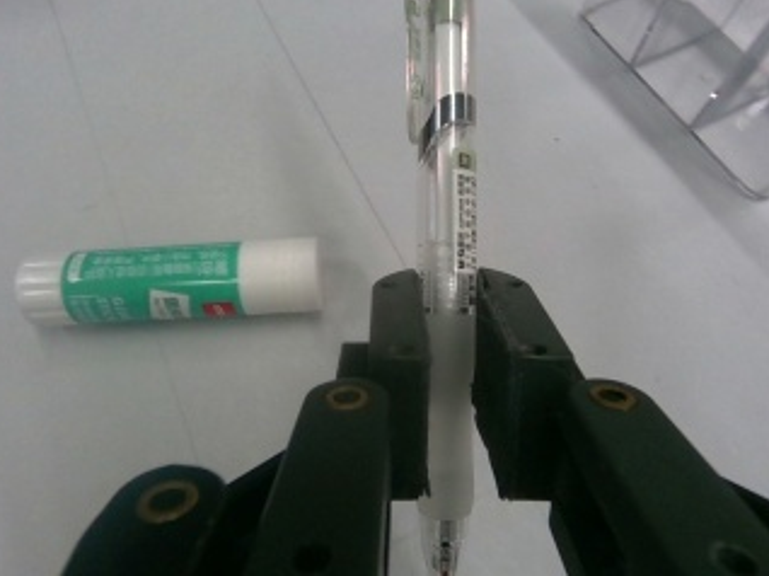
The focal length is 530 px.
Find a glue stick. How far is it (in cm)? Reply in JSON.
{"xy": [243, 279], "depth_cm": 16.9}
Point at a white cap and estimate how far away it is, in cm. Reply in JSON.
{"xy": [279, 265], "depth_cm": 17.1}
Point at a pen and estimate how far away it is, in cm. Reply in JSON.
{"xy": [453, 235], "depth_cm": 8.9}
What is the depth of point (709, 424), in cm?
17.8
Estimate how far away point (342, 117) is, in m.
0.229
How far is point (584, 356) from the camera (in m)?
0.187
